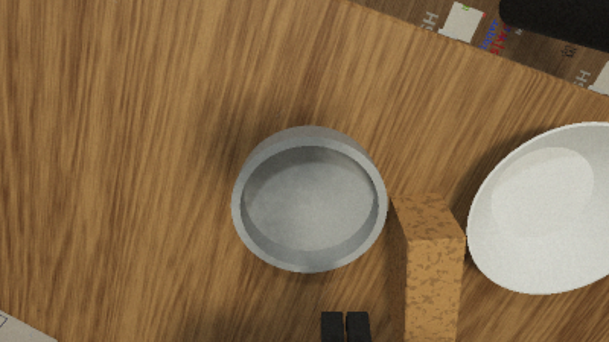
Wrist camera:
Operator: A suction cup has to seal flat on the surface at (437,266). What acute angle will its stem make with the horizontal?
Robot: ~90°.
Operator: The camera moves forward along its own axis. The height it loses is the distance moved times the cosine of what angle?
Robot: ~25°.
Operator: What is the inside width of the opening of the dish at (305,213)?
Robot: ~7.2 cm.
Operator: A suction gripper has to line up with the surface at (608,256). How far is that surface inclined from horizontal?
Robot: ~51°.
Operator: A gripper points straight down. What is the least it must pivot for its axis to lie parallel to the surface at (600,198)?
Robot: ~41°.
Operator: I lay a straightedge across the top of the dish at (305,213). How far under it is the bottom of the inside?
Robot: ~1.4 cm.
